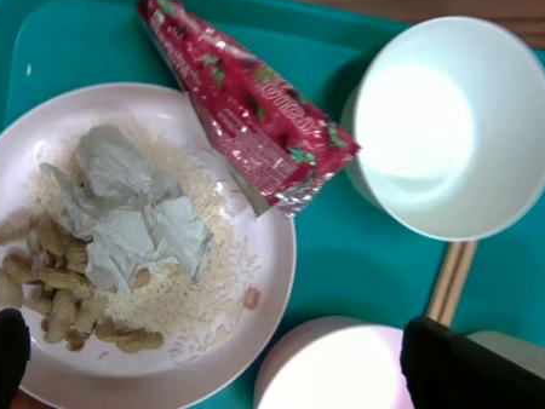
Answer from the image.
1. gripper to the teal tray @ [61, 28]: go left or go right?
Hmm, left.
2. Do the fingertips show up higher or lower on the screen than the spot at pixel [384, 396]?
The fingertips are higher in the picture.
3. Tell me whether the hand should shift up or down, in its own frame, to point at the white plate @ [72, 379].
Go down.
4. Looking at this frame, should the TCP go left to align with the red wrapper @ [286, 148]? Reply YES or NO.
NO
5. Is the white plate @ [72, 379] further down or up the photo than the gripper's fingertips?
The white plate @ [72, 379] is further down in the photo.
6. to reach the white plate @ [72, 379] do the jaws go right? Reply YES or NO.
NO
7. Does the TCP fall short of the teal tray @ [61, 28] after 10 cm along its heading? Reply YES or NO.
YES
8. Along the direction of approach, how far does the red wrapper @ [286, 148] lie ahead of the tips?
Roughly 11.1 cm ahead of the tips.
